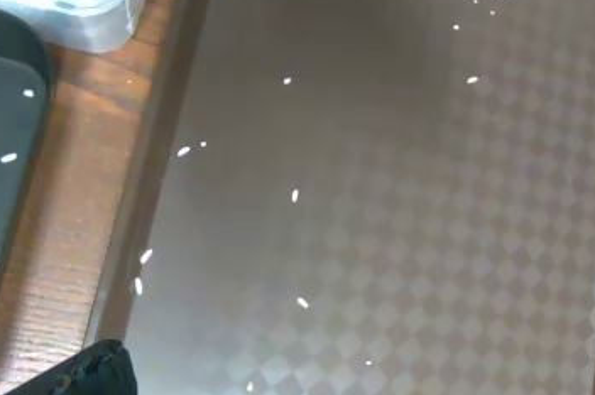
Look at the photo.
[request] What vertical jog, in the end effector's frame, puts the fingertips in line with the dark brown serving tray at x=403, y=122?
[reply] Down: 3.9 cm.
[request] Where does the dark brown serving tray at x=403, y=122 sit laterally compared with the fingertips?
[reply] Right: 1.8 cm.
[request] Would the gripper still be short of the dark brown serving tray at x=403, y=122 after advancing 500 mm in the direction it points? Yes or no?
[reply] No.
